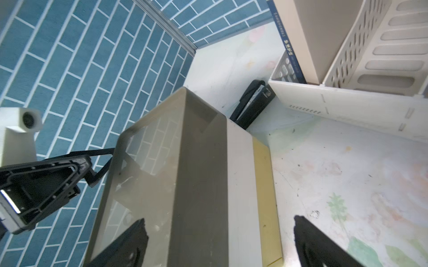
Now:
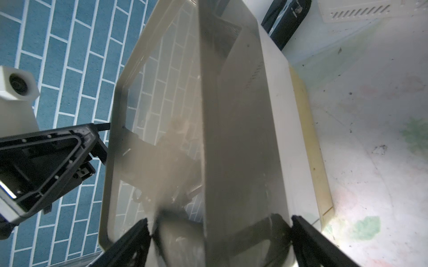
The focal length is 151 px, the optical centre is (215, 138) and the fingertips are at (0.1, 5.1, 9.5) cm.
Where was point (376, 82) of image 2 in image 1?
[314, 161]
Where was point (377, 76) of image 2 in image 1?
[315, 156]
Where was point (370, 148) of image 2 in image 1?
[309, 211]
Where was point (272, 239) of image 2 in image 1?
out of view
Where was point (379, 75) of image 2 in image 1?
[316, 156]
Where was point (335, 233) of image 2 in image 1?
out of view
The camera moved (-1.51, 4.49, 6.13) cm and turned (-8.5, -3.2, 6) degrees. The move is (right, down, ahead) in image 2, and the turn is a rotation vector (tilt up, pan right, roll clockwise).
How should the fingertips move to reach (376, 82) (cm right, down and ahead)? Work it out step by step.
Match in image 1: (314, 161)
Lens distortion: small
Without the rotation = (314, 161) rotated by (8.5, 3.2, -6) degrees = (327, 128)
Shift in x = 327 - 376 = -49 px
Pixels from centre = 327 - 215 = 112 px
Depth = (focal length * move right - pixels from centre * move ahead) / shift = (151 * (-1.51) - 112 * 6.13) / (-49) = (-228.01 - 686.56) / (-49) = -914.57 / (-49) = 18.7 cm
Right of the camera ≈ 20.0 cm
Down from the camera ≈ -6.6 cm
Offset = (right, down, depth) - fingertips = (20.0, -6.6, 18.7) - (0.1, 5.1, 9.5) = (19.9, -11.7, 9.2) cm
Between the fingers? no
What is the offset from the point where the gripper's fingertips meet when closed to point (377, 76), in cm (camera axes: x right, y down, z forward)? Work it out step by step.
Match in image 1: (315, 156)
Lens distortion: small
Without the rotation = (315, 156) rotated by (8.5, 3.2, -6) degrees = (328, 122)
Shift in x = 328 - 377 = -49 px
Pixels from centre = 328 - 215 = 113 px
Depth = (focal length * move right - pixels from centre * move ahead) / shift = (151 * (-1.51) - 113 * 6.13) / (-49) = (-228.01 - 692.69) / (-49) = -920.7 / (-49) = 18.8 cm
Right of the camera ≈ 20.2 cm
Down from the camera ≈ -7.3 cm
Offset = (right, down, depth) - fingertips = (20.2, -7.3, 18.8) - (0.1, 5.1, 9.5) = (20.1, -12.4, 9.3) cm
Between the fingers? no
